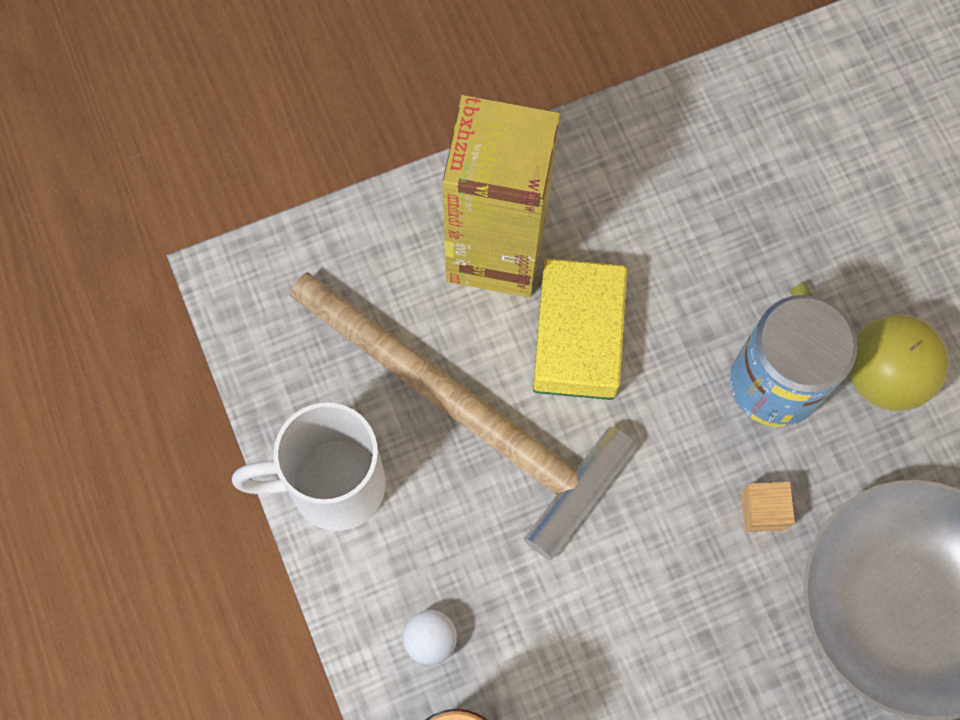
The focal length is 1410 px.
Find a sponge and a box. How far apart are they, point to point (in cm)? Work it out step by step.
Sponge: at (580, 329), depth ≈ 108.9 cm
Box: at (497, 194), depth ≈ 95.5 cm
Difference in the image plane ≈ 11.1 cm
Depth difference = 108.9 - 95.5 = 13.4 cm
Distance = √(difference in the image plane² + depth difference²) = √(11.1² + 13.4²) = 17.4 cm
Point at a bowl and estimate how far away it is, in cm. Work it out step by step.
Location: (891, 597)
Edge pixels: (881, 484), (881, 708)
Size in pixels = 708 - 484 = 224 px
Actual size ≈ 16.4 cm
Distance = focal length × actual size / size in pixels = 1410 × 16.4 / 224 = 103.2 cm
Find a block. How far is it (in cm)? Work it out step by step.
Location: (767, 507)
Edge pixels: (743, 509), (792, 504)
Size in pixels = √((792 - 743)² + (509 - 504)²) = 49 px
Actual size ≈ 3.6 cm
Distance = focal length × actual size / size in pixels = 1410 × 3.6 / 49 = 103.6 cm
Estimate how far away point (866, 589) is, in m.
1.07
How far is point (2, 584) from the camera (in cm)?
180.6
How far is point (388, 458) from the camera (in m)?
1.10
